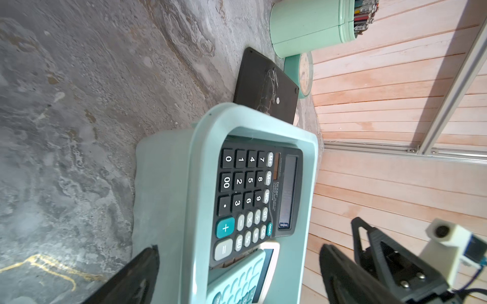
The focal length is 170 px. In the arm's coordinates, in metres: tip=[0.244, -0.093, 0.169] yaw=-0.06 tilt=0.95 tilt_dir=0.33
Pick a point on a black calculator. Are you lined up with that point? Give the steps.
Black calculator: at (259, 176)
Where the gripper would land if lowered vertically: (135, 194)
Offset right in the image: about 0.094 m
Offset up in the image: about 0.013 m
Image right, in the arm's axes = (cos(yaw), sin(yaw)) = (cos(-0.06), sin(-0.06)) = (0.998, -0.060)
Image up, in the arm's axes = (-sin(yaw), cos(yaw)) = (0.060, 0.998)
Move = offset right * image right + offset up * image up = 0.094 * (0.998, -0.060) + 0.013 * (0.060, 0.998) = (0.095, 0.007) m
Target = tip + move = (0.244, -0.093) + (0.095, 0.007) = (0.339, -0.086) m
Distance to move = sqrt(0.095^2 + 0.007^2) = 0.095 m
Lined up (within 0.02 m)? 0.095 >= 0.02, so no
